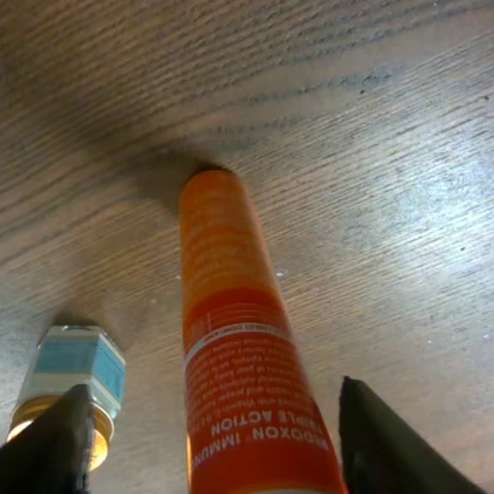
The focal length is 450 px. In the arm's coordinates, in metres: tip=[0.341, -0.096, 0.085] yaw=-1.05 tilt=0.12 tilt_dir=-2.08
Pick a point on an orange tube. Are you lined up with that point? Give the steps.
Orange tube: at (260, 443)
Spot straight below the gripper: (185, 210)
Offset right in the image ~ 0.009 m
Offset up in the image ~ 0.016 m (as if seen from straight overhead; perspective puts the point's pixel below the landing spot)
Image right, in the arm's axes = (cos(yaw), sin(yaw)) = (cos(-1.05), sin(-1.05)) = (0.498, -0.867)
Image up, in the arm's axes = (-sin(yaw), cos(yaw)) = (0.867, 0.498)
Move = offset right * image right + offset up * image up = 0.009 * (0.498, -0.867) + 0.016 * (0.867, 0.498) = (0.018, 0.000) m
Goal = tip + move = (0.341, -0.096) + (0.018, 0.000) = (0.359, -0.096) m
Length of the move = sqrt(0.018**2 + 0.000**2) = 0.018 m
Lined up (within 0.02 m)? 0.018 < 0.02, so yes
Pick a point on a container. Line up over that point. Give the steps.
Container: at (76, 358)
Spot straight below the gripper: (185, 210)
Offset right in the image ~ -0.046 m
Offset up in the image ~ -0.056 m
Image right, in the arm's axes = (cos(yaw), sin(yaw)) = (cos(-1.05), sin(-1.05)) = (0.498, -0.867)
Image up, in the arm's axes = (-sin(yaw), cos(yaw)) = (0.867, 0.498)
Move = offset right * image right + offset up * image up = -0.046 * (0.498, -0.867) + (-0.056) * (0.867, 0.498) = (-0.071, 0.012) m
Goal = tip + move = (0.341, -0.096) + (-0.071, 0.012) = (0.270, -0.084) m
Length of the move = sqrt((-0.071)**2 + 0.012**2) = 0.072 m
Lined up already (within 0.02 m)? 0.072 >= 0.02, so no
